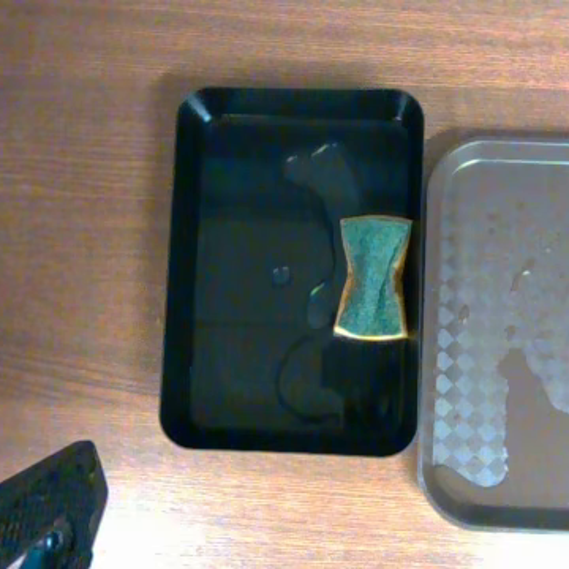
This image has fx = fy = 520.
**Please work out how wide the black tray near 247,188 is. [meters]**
about 0.196 meters

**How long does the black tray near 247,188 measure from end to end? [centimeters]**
about 28.2 centimeters

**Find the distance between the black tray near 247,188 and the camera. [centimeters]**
about 42.2 centimeters

